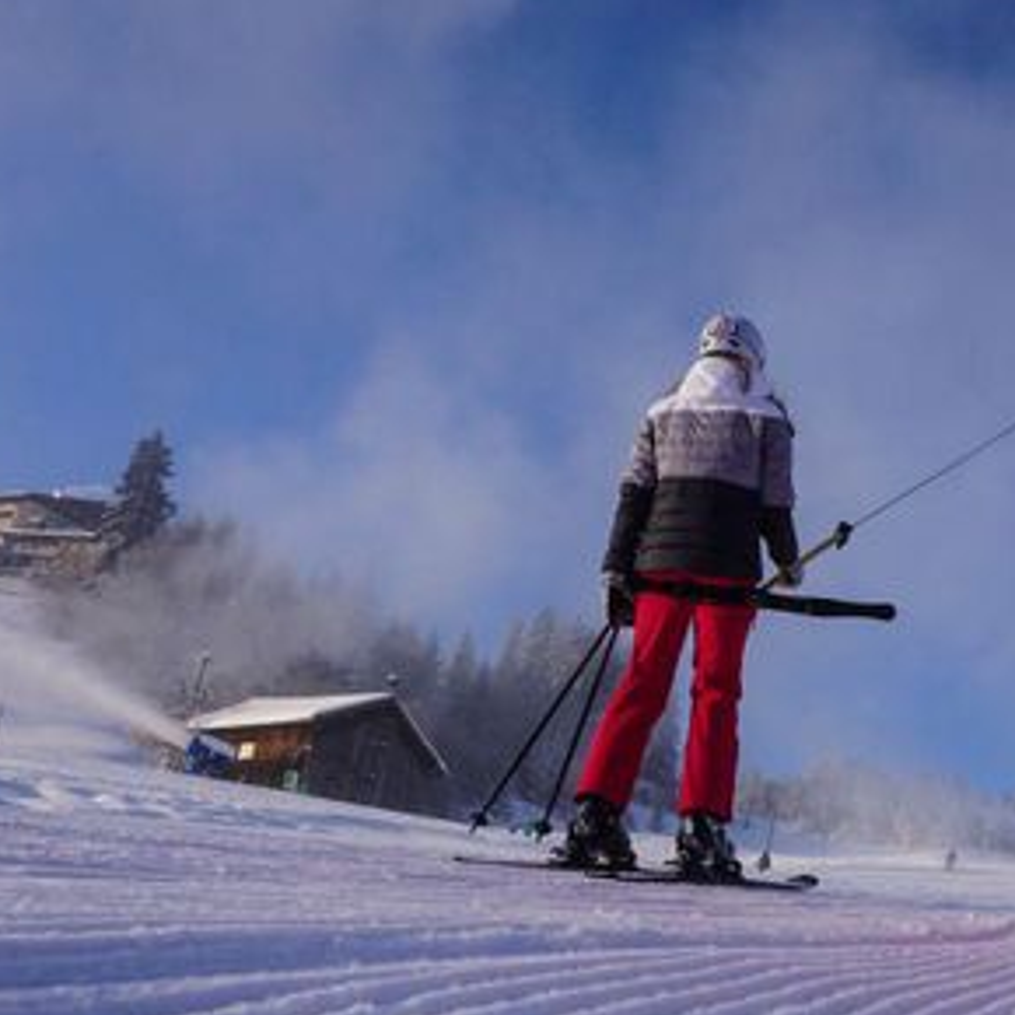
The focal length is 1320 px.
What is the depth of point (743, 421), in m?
4.39
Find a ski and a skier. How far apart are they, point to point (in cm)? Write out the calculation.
Ski: at (645, 876), depth ≈ 402.5 cm
Skier: at (687, 582), depth ≈ 426.3 cm
Gap across the image ≈ 91.4 cm
Depth gap = 426.3 − 402.5 = 23.8 cm
Straight-line distance = √(gap across the image² + depth gap²) = √(91.4² + 23.8²) = 94.4 cm
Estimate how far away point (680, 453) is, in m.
4.37
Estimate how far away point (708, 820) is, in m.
4.16
